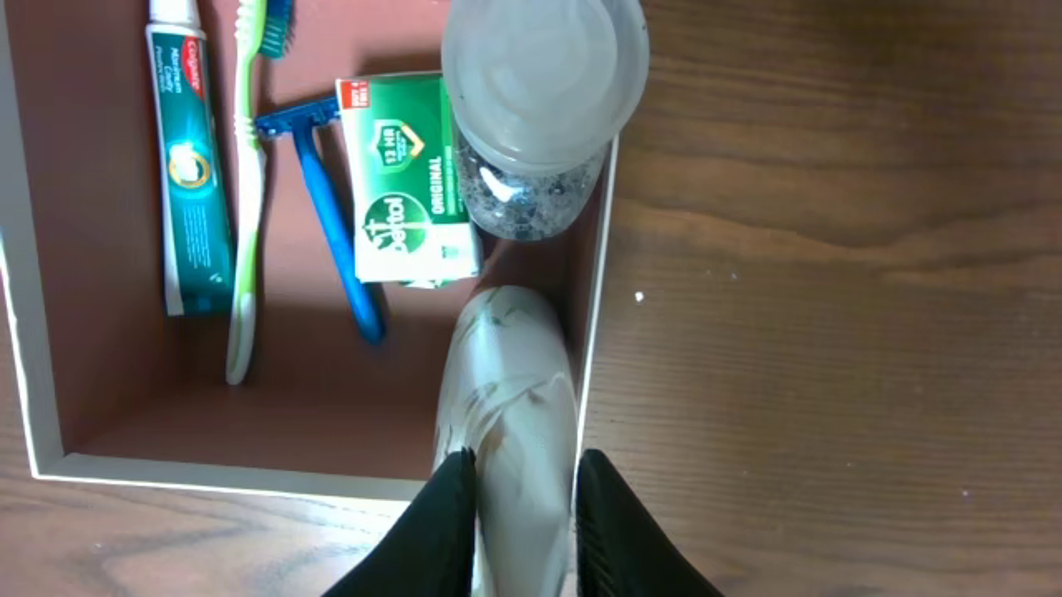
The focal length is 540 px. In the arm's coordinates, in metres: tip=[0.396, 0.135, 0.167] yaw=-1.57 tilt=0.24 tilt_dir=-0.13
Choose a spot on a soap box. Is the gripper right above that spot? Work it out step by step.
Soap box: at (415, 231)
Spot straight below the gripper: (516, 298)
Gap right in the picture ~ -0.044 m
Gap up in the picture ~ 0.035 m
Picture right, in the arm's axes = (cos(yaw), sin(yaw)) = (cos(-1.57), sin(-1.57)) = (0.001, -1.000)
Picture up, in the arm's axes = (-sin(yaw), cos(yaw)) = (1.000, 0.001)
Move = gap right * picture right + gap up * picture up = -0.044 * (0.001, -1.000) + 0.035 * (1.000, 0.001) = (0.035, 0.044) m
Goal = tip + move = (0.396, 0.135) + (0.035, 0.044) = (0.431, 0.179) m
Length of the move = sqrt(0.035**2 + 0.044**2) = 0.056 m
Lined up (within 0.02 m)? 0.056 >= 0.02, so no
